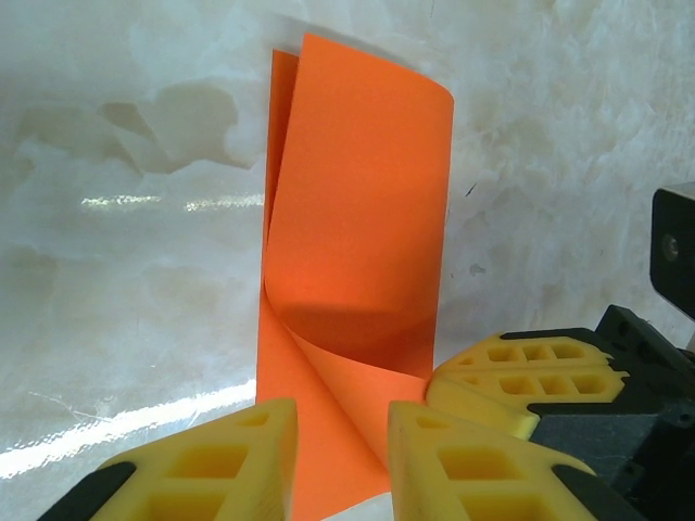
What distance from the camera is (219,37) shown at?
5.20 inches

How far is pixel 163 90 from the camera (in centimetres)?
12.5

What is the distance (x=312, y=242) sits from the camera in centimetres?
16.3

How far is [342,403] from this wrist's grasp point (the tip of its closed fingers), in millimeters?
71

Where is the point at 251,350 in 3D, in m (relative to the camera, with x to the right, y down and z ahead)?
(-0.032, 0.031, 0.156)

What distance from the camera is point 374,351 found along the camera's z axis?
0.615 feet

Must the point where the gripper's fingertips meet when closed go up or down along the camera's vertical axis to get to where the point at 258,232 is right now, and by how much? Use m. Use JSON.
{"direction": "up", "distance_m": 0.045}

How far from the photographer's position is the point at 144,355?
0.134 metres

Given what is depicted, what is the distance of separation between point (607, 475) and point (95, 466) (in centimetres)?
15.8

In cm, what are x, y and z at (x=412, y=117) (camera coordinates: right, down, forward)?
(3.1, -6.2, 18.2)

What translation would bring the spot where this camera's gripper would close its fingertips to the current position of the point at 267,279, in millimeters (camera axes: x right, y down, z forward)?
(-27, -29, 61)

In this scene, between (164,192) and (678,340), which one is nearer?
(164,192)

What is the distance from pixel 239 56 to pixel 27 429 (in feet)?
0.416

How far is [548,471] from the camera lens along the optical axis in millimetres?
61

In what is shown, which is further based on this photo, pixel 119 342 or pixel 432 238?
pixel 432 238

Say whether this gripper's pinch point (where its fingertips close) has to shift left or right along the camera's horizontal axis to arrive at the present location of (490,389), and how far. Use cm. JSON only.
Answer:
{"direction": "right", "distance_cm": 4.7}

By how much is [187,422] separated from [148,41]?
12.0 cm

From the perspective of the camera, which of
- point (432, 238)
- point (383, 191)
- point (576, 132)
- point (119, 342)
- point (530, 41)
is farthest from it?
point (576, 132)

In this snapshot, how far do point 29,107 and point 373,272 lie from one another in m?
0.126

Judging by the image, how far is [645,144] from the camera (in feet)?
1.092

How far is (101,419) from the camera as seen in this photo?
0.423 feet

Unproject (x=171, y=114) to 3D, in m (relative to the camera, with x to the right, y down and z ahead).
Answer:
(-0.051, -0.045, 0.127)

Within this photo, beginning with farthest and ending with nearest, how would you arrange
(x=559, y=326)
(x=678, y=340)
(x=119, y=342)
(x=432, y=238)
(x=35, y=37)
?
1. (x=678, y=340)
2. (x=559, y=326)
3. (x=432, y=238)
4. (x=119, y=342)
5. (x=35, y=37)

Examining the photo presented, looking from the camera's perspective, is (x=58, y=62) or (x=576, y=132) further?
(x=576, y=132)

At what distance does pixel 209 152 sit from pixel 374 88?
2.84 inches

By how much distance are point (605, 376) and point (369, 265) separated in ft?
0.300

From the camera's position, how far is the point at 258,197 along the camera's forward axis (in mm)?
149
